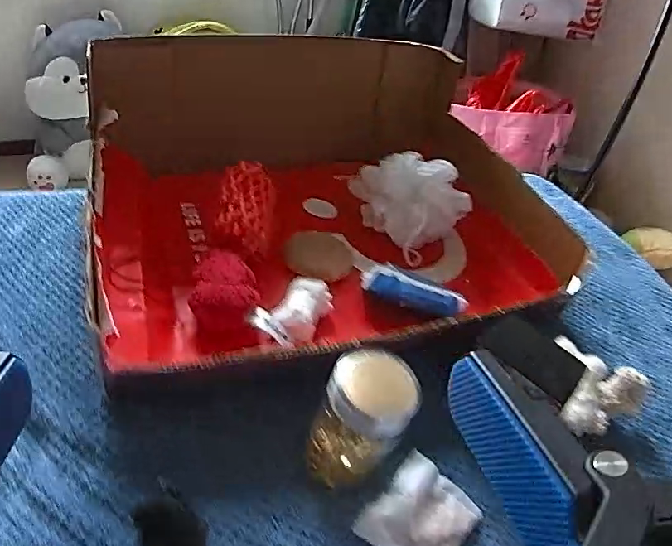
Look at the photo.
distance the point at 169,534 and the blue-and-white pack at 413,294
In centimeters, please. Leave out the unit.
23
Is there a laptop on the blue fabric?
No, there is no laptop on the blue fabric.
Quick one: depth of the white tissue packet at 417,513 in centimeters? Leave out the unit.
25
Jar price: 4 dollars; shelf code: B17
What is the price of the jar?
The jar costs 4 dollars.
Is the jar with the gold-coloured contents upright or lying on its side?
Roughly upright
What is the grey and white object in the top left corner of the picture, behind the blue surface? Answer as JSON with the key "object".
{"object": "plush toy"}
